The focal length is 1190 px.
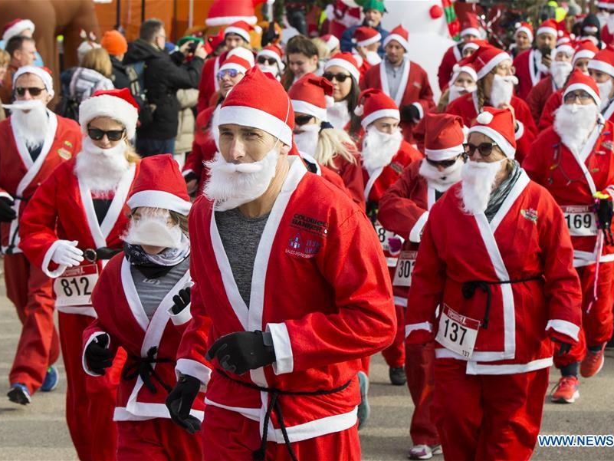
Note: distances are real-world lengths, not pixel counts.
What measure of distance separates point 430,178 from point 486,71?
3.01 meters

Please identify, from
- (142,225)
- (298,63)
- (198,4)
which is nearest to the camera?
(142,225)

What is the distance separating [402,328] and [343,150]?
1.25m

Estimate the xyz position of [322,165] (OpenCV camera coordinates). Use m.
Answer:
(0.09, -0.39, 7.17)

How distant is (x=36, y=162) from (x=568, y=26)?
44.8ft

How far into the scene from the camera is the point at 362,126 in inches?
346

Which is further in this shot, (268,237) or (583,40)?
(583,40)

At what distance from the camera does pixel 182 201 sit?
17.4 feet

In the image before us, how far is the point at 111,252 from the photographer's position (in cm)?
654

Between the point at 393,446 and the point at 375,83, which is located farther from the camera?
the point at 375,83

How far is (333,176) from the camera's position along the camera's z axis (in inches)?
257

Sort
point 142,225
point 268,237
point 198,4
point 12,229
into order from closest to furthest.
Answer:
1. point 268,237
2. point 142,225
3. point 12,229
4. point 198,4

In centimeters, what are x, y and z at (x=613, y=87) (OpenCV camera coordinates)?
(256, -120, 990)

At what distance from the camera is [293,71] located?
10095 mm

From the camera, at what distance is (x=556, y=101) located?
1006 centimetres

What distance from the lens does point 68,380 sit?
21.3 feet

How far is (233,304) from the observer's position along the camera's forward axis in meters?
4.04

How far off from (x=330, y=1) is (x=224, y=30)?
8.15 m

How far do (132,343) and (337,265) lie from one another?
1.53 meters

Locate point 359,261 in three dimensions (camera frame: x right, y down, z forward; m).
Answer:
(0.17, 0.10, 3.91)

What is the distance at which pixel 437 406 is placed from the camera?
5.93 meters

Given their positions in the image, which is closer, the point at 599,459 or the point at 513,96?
the point at 599,459

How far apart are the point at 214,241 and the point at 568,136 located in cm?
451
